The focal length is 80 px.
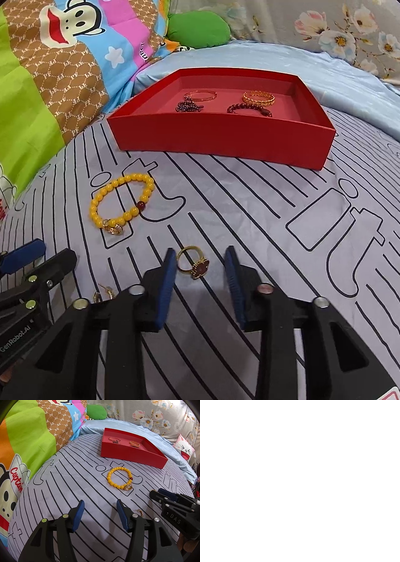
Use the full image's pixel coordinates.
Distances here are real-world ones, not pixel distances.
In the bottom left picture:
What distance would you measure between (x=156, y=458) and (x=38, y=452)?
36.8 cm

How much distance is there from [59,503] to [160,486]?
24.7cm

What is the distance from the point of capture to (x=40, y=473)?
15.7 cm

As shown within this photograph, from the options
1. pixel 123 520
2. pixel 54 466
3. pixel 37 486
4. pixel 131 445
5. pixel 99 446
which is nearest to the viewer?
pixel 123 520

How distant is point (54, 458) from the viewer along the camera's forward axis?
19.8 centimetres

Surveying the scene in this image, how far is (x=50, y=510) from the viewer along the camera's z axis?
107 mm

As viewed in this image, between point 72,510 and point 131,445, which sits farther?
point 131,445

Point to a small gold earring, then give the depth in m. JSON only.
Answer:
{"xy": [128, 487], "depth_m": 0.154}

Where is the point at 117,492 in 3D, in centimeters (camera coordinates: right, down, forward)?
(3.4, 2.3, 14.7)

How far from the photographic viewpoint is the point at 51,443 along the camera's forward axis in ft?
0.64

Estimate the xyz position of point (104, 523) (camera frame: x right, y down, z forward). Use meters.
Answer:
(0.007, 0.066, 0.108)

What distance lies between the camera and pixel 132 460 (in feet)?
0.72

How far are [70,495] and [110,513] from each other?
79 millimetres

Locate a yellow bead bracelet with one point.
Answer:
(119, 477)

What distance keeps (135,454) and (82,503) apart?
0.633 feet

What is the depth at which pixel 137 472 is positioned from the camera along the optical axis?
0.623 ft

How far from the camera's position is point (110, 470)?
7.00 inches

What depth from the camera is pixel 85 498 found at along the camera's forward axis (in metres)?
0.13

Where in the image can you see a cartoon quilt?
[31, 443]
